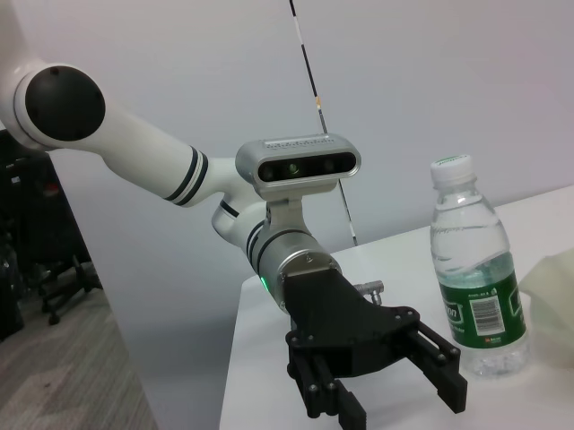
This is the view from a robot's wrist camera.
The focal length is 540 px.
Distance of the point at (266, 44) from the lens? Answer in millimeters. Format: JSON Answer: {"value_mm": 798}
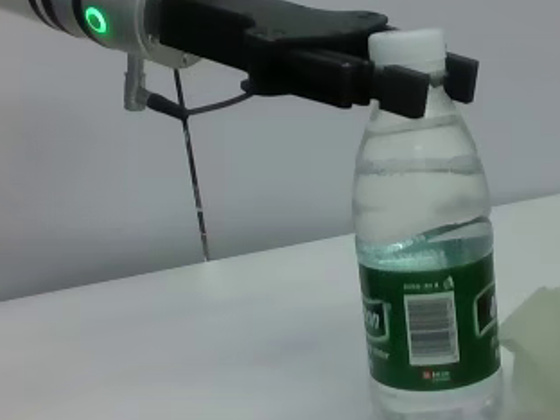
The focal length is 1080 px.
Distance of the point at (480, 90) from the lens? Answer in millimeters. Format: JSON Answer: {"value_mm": 900}
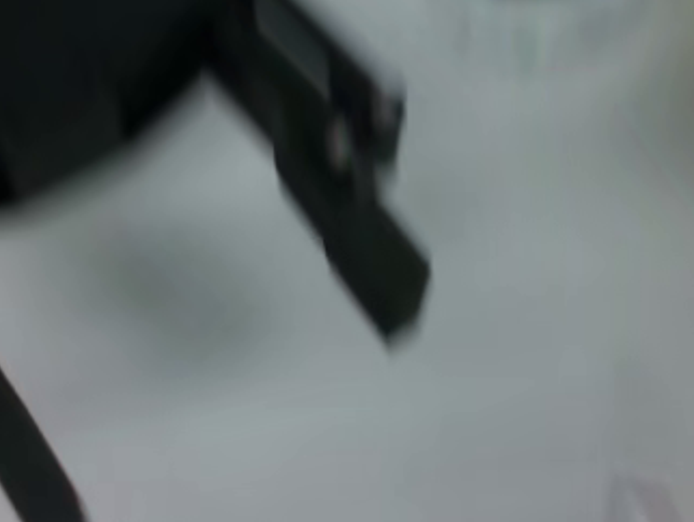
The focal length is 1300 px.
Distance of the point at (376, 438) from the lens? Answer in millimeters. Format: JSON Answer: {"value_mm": 277}
